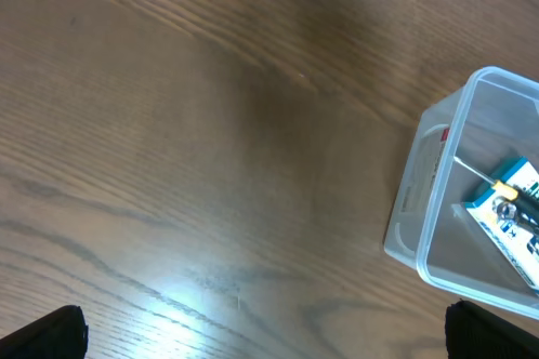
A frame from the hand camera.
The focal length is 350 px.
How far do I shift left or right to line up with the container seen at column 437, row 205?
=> Right: 12.8 centimetres.
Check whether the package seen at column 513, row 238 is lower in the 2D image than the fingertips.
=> No.
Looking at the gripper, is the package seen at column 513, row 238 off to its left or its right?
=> Right.
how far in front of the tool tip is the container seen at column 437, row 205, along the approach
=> 17.7 centimetres.
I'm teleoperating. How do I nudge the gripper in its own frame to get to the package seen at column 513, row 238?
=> Right: 24.1 centimetres, down: 12.4 centimetres, forward: 23.1 centimetres.
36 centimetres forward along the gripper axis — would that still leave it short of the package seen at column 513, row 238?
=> No.
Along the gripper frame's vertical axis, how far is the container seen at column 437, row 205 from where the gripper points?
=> Down: 5.9 centimetres.
